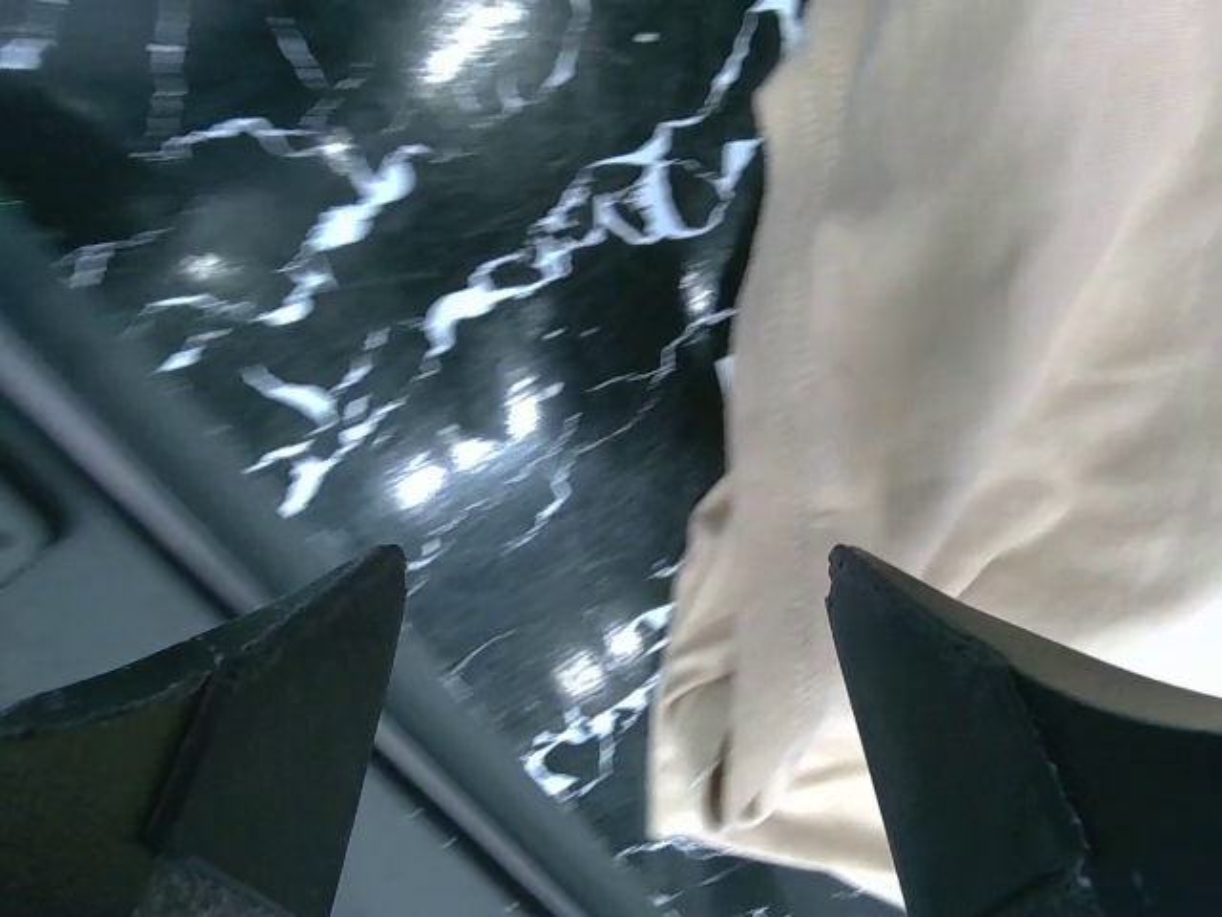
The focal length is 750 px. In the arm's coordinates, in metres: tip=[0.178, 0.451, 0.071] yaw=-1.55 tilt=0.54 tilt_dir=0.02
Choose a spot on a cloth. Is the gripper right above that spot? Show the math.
Cloth: at (978, 392)
Spot straight below the gripper: (613, 466)
Error right in the image ≈ 0.075 m
Error up in the image ≈ 0.031 m
Image right, in the arm's axes = (cos(yaw), sin(yaw)) = (cos(-1.55), sin(-1.55)) = (0.021, -1.000)
Image up, in the arm's axes = (-sin(yaw), cos(yaw)) = (1.000, 0.021)
Move = error right * image right + error up * image up = 0.075 * (0.021, -1.000) + 0.031 * (1.000, 0.021) = (0.033, -0.074) m
Target = tip + move = (0.178, 0.451) + (0.033, -0.074) = (0.211, 0.377) m
Distance to move = sqrt(0.033^2 + (-0.074)^2) = 0.081 m
Lined up (within 0.02 m)? 0.081 >= 0.02, so no
